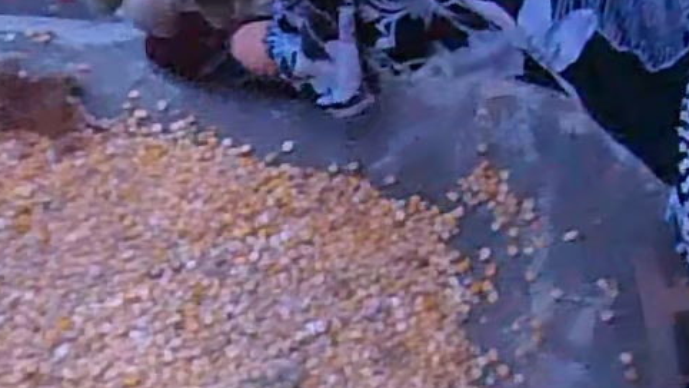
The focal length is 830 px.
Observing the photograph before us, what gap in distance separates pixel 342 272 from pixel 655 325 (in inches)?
10.92

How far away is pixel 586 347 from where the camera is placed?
0.738 meters

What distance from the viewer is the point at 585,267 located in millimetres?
771

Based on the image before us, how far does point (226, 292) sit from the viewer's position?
0.741m

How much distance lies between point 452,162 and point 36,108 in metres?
0.435

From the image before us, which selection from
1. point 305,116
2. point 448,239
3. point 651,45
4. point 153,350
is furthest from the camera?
point 305,116

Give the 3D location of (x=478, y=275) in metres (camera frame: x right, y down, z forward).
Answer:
(0.123, 0.075, 0.774)

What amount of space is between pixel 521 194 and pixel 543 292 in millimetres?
101

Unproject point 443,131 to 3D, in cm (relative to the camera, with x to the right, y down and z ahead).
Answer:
(10.0, -6.4, 83.9)

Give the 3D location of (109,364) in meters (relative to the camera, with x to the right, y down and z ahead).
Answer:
(-0.202, 0.146, 0.711)

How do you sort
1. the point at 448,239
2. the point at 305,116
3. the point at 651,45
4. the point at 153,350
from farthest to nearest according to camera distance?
the point at 305,116 → the point at 448,239 → the point at 153,350 → the point at 651,45

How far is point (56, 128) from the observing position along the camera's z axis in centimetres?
84.3

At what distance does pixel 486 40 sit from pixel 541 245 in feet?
0.888

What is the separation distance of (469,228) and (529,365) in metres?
0.139

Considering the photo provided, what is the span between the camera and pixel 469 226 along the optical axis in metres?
0.795

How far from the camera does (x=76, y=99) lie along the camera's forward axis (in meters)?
0.863

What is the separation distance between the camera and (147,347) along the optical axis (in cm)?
71.2

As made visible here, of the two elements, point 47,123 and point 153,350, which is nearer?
point 153,350

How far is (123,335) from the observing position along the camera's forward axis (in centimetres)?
72.5

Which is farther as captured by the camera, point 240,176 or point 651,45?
point 240,176

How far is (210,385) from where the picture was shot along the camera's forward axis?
68.8cm

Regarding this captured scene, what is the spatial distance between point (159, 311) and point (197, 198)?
0.118m

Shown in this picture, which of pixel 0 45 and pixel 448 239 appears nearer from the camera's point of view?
pixel 448 239
